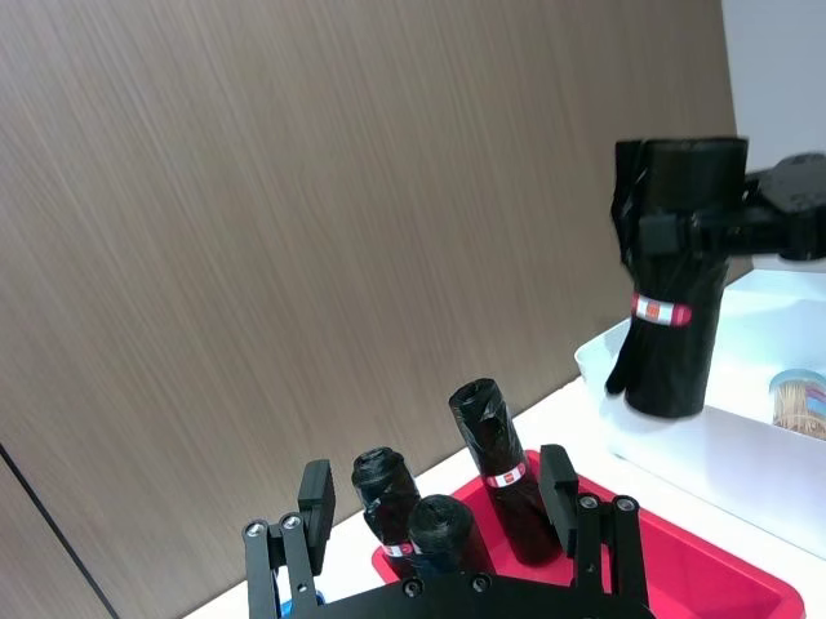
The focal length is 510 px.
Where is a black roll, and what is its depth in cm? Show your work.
Position in the image: (445, 535)
Edge pixels: (415, 546), (477, 530)
Span in the image = sqrt((477 - 415)**2 + (546 - 530)**2) = 64 px
Physical span ~ 3.7 cm
Distance from the camera = focal length * physical span / span in the image = 510 * 3.7 / 64 = 29.5 cm
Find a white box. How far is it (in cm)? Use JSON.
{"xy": [762, 471], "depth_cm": 37.6}
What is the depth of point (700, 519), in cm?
43.4
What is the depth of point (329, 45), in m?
0.510
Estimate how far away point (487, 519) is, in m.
0.455
